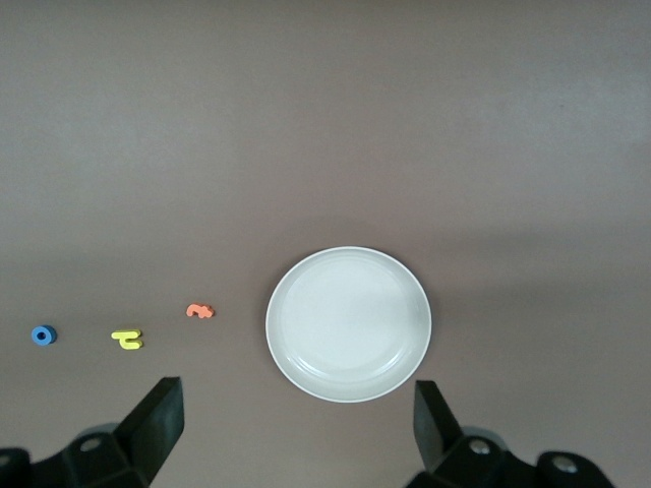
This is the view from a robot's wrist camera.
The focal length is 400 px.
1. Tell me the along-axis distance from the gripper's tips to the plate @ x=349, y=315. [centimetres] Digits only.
31.9
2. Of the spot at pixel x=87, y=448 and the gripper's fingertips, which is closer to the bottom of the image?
the spot at pixel x=87, y=448
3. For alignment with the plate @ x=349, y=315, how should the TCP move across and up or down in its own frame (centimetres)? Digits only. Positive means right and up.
(4.0, -6.5)
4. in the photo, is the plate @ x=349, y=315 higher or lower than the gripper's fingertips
higher
